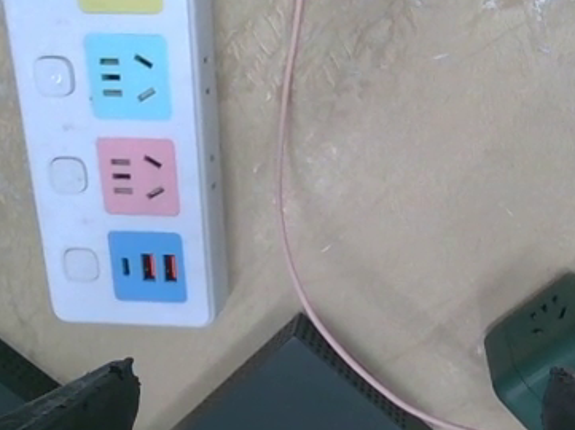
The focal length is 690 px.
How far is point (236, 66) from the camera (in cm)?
30.5
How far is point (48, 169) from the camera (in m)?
0.295
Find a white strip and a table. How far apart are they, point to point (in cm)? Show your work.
White strip: at (118, 101), depth: about 28.3 cm
Table: at (489, 69), depth: about 30.0 cm
Difference across the image: about 15.8 cm
Depth difference = 30.0 - 28.3 = 1.7 cm
Distance = sqrt(difference across the image^2 + depth difference^2) = sqrt(15.8^2 + 1.7^2) = 15.9 cm
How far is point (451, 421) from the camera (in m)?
0.370
